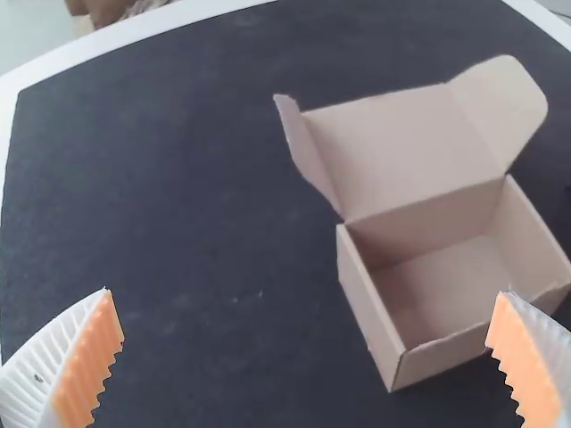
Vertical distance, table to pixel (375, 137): 4.1 inches
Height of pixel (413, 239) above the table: 1.4 inches
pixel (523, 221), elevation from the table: 2.8 inches
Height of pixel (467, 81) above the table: 5.2 inches
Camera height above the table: 16.0 inches
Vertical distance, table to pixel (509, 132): 5.0 inches
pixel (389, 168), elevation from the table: 3.9 inches
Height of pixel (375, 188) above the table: 3.7 inches
